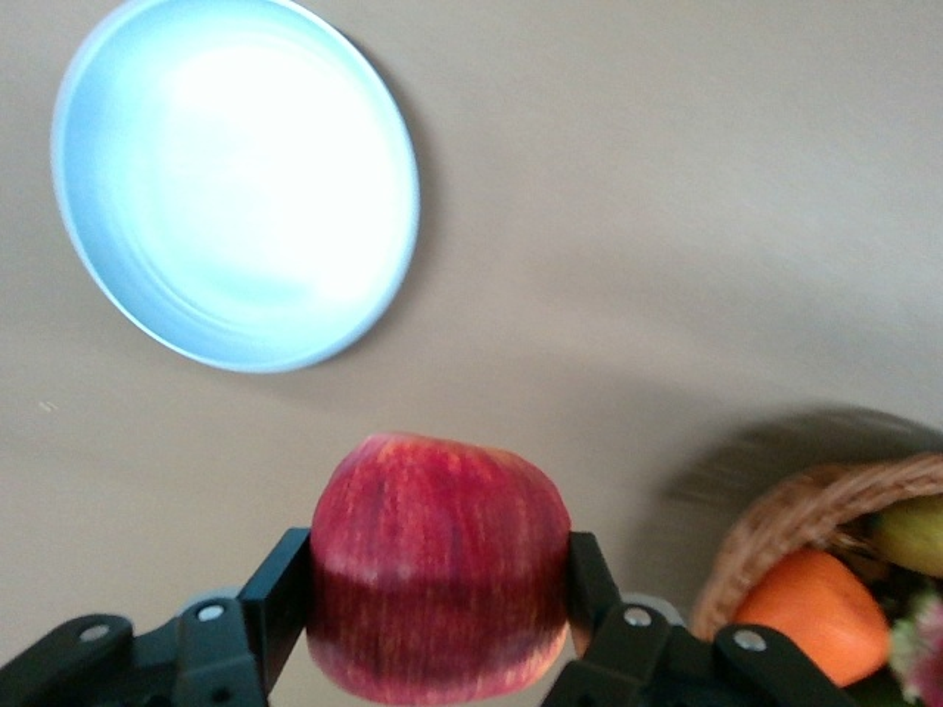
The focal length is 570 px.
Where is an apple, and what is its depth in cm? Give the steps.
Pixel: (439, 536)
Opposite edges: (312, 565), (564, 575)
Size in the image = sqrt((564 - 312)^2 + (575 - 565)^2) = 252 px
Real size ≈ 6.1 cm
Depth = focal length * real size / size in the image = 570 * 6.1 / 252 = 13.8 cm
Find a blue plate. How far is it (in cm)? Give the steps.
Pixel: (233, 161)
Opposite edges: (55, 186), (417, 186)
Size in the image = 417 - 55 = 362 px
Real size ≈ 19.9 cm
Depth = focal length * real size / size in the image = 570 * 19.9 / 362 = 31.3 cm
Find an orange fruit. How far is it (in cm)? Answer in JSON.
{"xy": [811, 597], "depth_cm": 29.4}
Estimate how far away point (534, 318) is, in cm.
33.8
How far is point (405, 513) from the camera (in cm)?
13.0
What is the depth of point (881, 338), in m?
0.326
